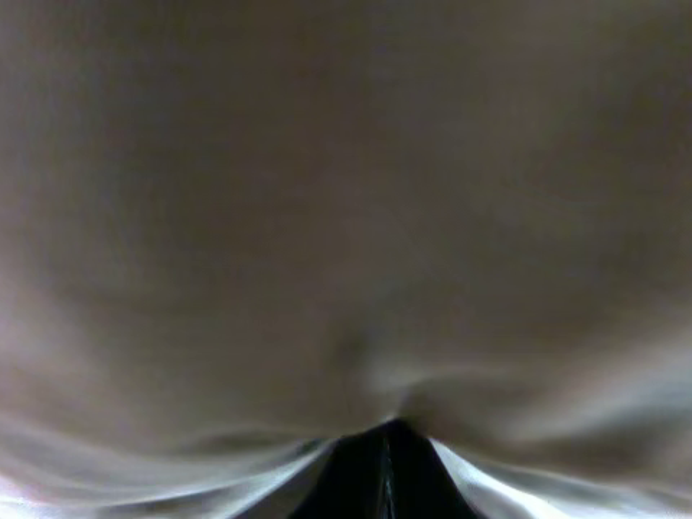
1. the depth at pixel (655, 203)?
approximately 6.9 centimetres
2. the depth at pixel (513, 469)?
approximately 11.1 centimetres
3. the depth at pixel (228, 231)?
approximately 8.0 centimetres
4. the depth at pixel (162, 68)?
approximately 6.3 centimetres
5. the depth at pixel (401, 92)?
approximately 6.3 centimetres
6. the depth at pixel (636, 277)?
approximately 7.8 centimetres
